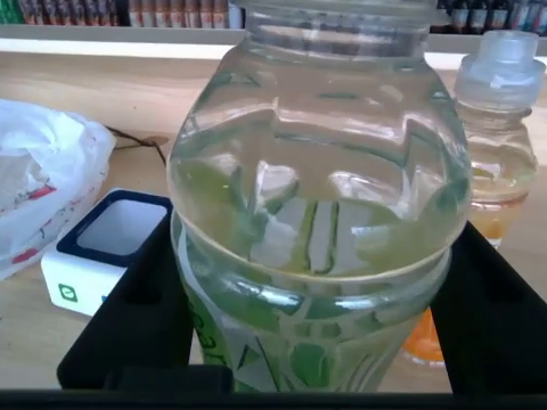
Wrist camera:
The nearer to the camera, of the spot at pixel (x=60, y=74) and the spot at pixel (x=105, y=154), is the spot at pixel (x=105, y=154).
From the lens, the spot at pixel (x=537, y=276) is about 37 cm away.
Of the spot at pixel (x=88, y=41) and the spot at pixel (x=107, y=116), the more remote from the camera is the spot at pixel (x=107, y=116).
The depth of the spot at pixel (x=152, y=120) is 68 cm.
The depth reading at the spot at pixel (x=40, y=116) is 53 cm.
